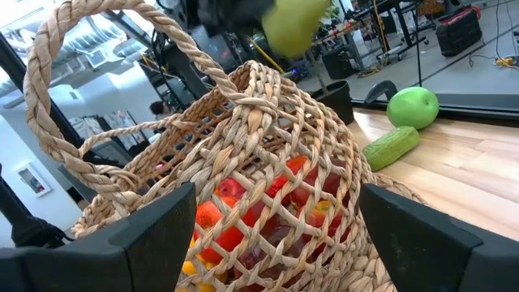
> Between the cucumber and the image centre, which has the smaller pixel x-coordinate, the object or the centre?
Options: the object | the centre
the centre
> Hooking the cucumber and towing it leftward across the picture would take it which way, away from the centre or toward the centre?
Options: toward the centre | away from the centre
toward the centre
